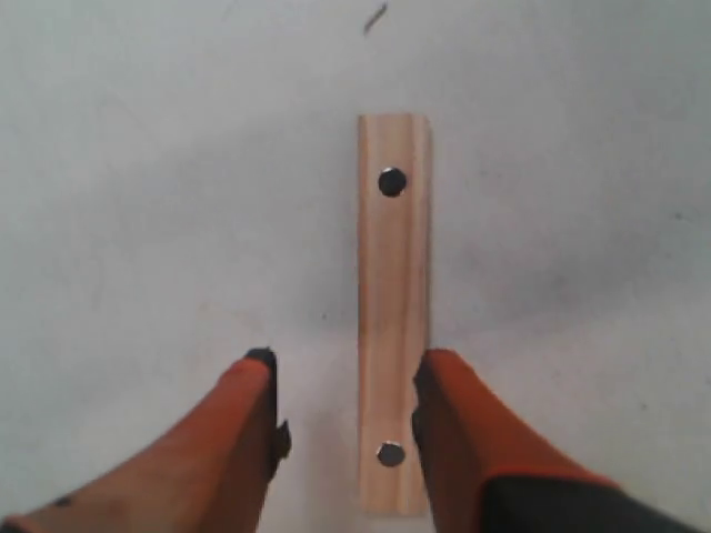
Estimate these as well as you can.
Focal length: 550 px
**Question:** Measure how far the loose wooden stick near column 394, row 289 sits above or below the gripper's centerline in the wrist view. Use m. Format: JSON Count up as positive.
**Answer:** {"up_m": 0.008}

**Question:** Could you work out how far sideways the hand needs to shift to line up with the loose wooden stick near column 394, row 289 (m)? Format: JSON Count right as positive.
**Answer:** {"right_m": 0.012}

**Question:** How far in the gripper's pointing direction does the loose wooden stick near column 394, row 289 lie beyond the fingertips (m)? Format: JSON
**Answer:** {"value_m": 0.033}

